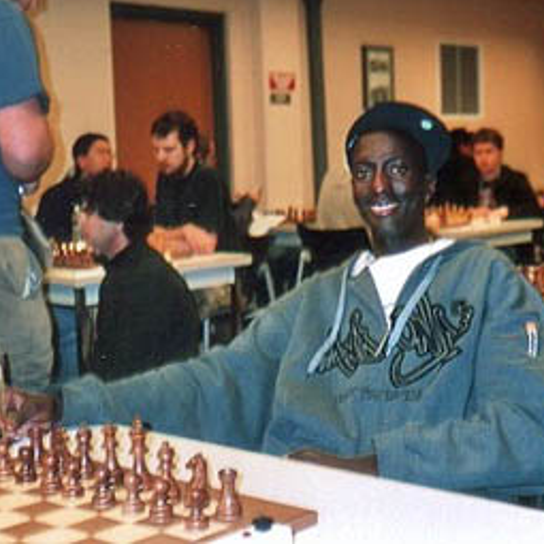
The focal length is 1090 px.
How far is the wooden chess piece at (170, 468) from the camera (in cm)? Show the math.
Endpoints: (165, 441), (173, 502)
Physical size ≈ 7.1 cm
Apparent size = √((173 - 165)² + (502 - 441)²) = 62 px
Distance = focal length × physical size / apparent size = 1090 × 7.1 / 62 = 124.8 cm
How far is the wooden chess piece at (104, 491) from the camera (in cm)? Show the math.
Endpoints: (107, 468), (100, 510)
Physical size ≈ 4.9 cm
Apparent size = √((107 - 100)² + (510 - 468)²) = 43 px
Distance = focal length × physical size / apparent size = 1090 × 4.9 / 43 = 124.2 cm
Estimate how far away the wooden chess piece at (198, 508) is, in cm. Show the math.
Endpoints: (197, 487), (197, 530)
Physical size ≈ 4.5 cm
Apparent size = 530 - 487 = 43 px
Distance = focal length × physical size / apparent size = 1090 × 4.5 / 43 = 114.1 cm
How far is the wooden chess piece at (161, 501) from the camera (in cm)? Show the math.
Endpoints: (163, 478), (156, 524)
Physical size ≈ 5.1 cm
Apparent size = √((163 - 156)² + (524 - 478)²) = 47 px
Distance = focal length × physical size / apparent size = 1090 × 5.1 / 47 = 118.3 cm
